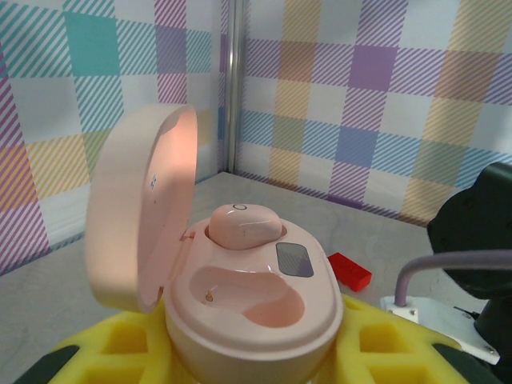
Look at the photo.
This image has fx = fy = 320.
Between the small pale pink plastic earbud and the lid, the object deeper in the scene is the small pale pink plastic earbud.
